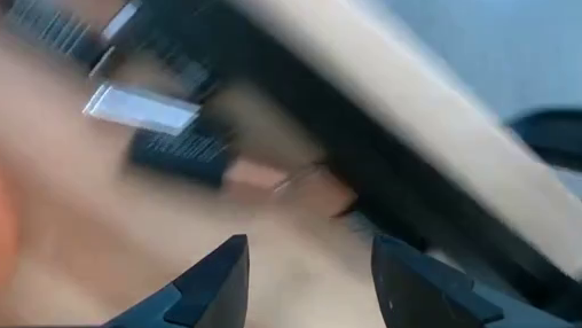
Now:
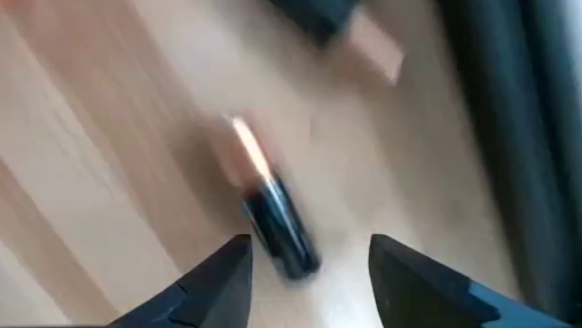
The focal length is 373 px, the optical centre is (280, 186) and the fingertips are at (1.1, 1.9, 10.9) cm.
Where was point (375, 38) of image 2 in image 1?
[256, 170]
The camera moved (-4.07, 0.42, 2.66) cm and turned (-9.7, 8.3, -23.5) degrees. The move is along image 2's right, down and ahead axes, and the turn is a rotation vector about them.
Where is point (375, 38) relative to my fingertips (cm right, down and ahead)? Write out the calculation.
In image 1: (256, 170)
Lens distortion: small
With the camera's turn undone = (256, 170) rotated by (9.7, -8.3, 23.5) degrees = (223, 86)
Disparity in x = 223 - 375 = -152 px
Pixels from centre = 223 - 280 = -57 px
Depth = (focal length × move right - pixels from centre × move ahead) / disparity = (373 × (-4.07) - (-57) × 2.66) / (-152) = (-1518.11 - (-151.62)) / (-152) = -1366.49 / (-152) = 9.0 cm
Right of the camera = (x - centre x) × depth / focal length = (375 - 280) × 9.0 / 373 = 2.3 cm
Down from the camera = (y - centre y) × depth / focal length = (38 - 186) × 9.0 / 373 = -3.6 cm
From the fingertips = (right, down, depth) - fingertips = (2.3, -3.6, 9.0) - (1.1, 1.9, 10.9) = (1.2, -5.5, -1.9) cm
Would the fingertips close on that exact spot? no
